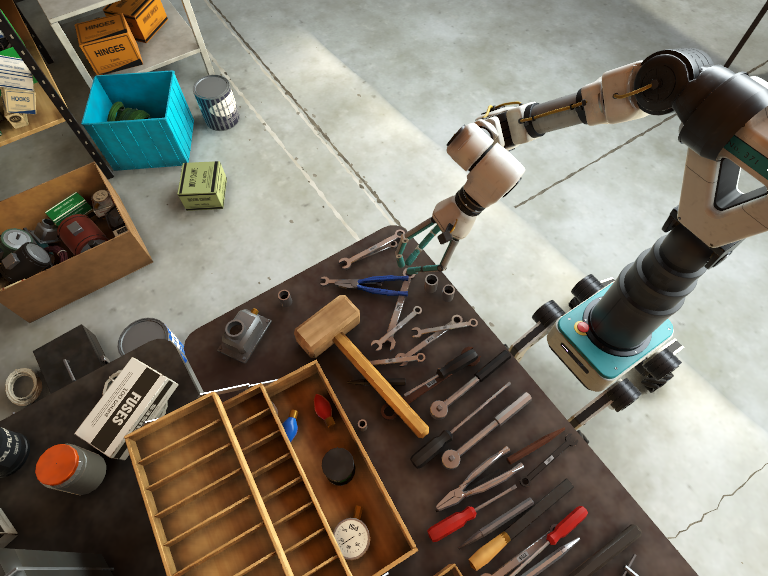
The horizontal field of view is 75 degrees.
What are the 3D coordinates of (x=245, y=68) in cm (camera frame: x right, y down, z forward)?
(-73.4, -116.3, 266.5)

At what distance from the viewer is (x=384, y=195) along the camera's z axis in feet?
7.343

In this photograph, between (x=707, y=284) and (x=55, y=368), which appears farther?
(x=707, y=284)

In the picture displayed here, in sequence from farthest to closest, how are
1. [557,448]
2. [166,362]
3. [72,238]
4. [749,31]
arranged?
[749,31]
[72,238]
[166,362]
[557,448]

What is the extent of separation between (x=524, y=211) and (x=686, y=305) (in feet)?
2.402

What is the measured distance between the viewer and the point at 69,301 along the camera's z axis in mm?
1969

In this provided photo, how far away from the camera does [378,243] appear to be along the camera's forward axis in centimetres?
122.8

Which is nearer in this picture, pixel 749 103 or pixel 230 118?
pixel 749 103

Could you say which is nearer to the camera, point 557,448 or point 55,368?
point 557,448

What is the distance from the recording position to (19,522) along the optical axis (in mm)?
939

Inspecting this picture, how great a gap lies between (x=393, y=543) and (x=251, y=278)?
134.5 cm

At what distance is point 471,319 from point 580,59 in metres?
2.200

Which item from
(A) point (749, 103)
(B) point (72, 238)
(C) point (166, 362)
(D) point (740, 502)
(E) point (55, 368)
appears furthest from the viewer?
(B) point (72, 238)

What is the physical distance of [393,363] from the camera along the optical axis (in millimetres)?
1089

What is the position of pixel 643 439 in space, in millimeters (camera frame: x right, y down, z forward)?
(883, 516, 1712)

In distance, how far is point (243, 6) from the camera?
9.630 feet

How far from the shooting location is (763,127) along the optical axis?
799 millimetres

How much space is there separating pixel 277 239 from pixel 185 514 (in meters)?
1.434

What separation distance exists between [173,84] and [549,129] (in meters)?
1.800

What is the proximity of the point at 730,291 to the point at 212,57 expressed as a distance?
271.4 cm

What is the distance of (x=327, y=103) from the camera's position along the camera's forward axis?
2530mm

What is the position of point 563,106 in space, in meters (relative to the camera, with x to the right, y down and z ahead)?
(0.372, -0.376, 1.043)

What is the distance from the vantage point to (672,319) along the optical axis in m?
1.932
